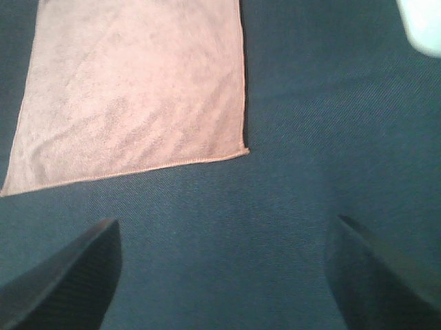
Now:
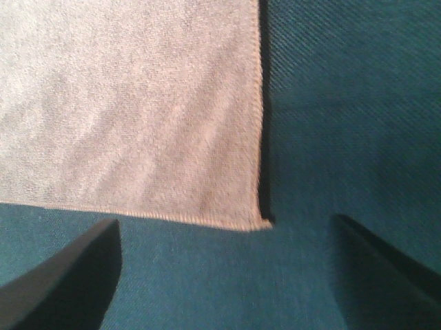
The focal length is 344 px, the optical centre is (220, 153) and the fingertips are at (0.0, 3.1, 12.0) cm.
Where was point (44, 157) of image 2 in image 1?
[99, 146]
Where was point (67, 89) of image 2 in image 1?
[126, 105]
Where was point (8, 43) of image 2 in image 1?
[86, 85]
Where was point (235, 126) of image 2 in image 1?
[231, 108]
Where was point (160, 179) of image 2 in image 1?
[184, 141]
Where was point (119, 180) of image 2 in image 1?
[156, 149]
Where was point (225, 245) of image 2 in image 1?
[222, 169]
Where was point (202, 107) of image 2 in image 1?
[213, 102]
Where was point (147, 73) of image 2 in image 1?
[182, 91]
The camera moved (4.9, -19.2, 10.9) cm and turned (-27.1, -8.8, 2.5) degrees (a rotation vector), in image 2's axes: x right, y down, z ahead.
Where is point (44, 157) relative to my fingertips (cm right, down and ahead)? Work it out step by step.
In image 1: (99, 146)
Lens distortion: small
Without the rotation = (99, 146) rotated by (27.1, 8.8, -2.5) degrees = (141, -23)
Parallax in y = -23 - 157 = -180 px
Pixels from centre = -23 - 153 = -176 px
Depth = (focal length × move down - pixels from centre × move ahead) / parallax = (344 × (-19.2) - (-176) × 10.9) / (-180) = (-6604.8 - (-1918.4)) / (-180) = -4686.4 / (-180) = 26.0 cm
Right of the camera = (x - centre x) × depth / focal length = (44 - 220) × 26.0 / 344 = -13.3 cm
Down from the camera = (y - centre y) × depth / focal length = (157 - 153) × 26.0 / 344 = 0.3 cm
Offset = (right, down, depth) - fingertips = (-13.3, 0.3, 26.0) - (0.0, 3.1, 12.0) = (-13.3, -2.8, 14.0) cm
Would closing now pinch that exact spot? no
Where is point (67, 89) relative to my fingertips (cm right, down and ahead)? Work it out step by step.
In image 1: (126, 105)
Lens distortion: small
Without the rotation = (126, 105) rotated by (27.1, 8.8, -2.5) degrees = (163, -79)
Parallax in y = -79 - 89 = -168 px
Pixels from centre = -79 - 153 = -232 px
Depth = (focal length × move down - pixels from centre × move ahead) / parallax = (344 × (-19.2) - (-232) × 10.9) / (-168) = (-6604.8 - (-2528.8)) / (-168) = -4076 / (-168) = 24.3 cm
Right of the camera = (x - centre x) × depth / focal length = (67 - 220) × 24.3 / 344 = -10.8 cm
Down from the camera = (y - centre y) × depth / focal length = (89 - 153) × 24.3 / 344 = -4.5 cm
Offset = (right, down, depth) - fingertips = (-10.8, -4.5, 24.3) - (0.0, 3.1, 12.0) = (-10.8, -7.6, 12.3) cm
Would closing now pinch that exact spot? no
